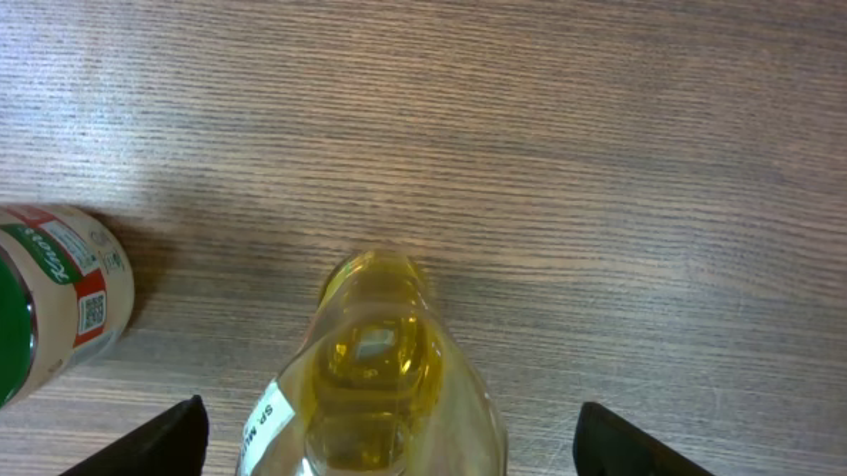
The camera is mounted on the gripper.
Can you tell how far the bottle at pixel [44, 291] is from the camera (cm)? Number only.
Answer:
13.7
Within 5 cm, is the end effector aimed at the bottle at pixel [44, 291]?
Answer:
No
